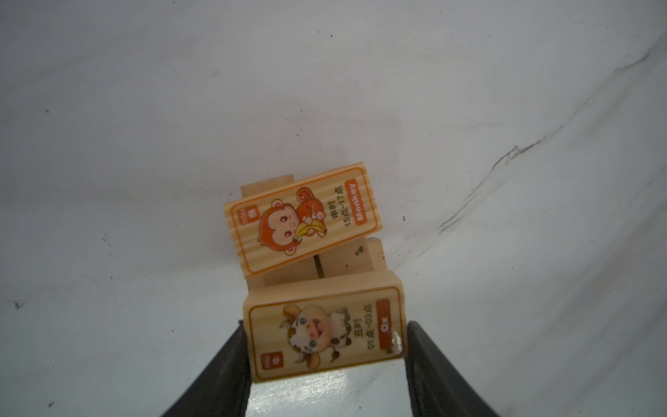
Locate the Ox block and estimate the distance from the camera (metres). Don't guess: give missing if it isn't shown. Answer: (318, 336), 0.09m
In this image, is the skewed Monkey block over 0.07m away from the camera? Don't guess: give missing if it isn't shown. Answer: yes
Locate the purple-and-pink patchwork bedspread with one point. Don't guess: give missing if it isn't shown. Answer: missing
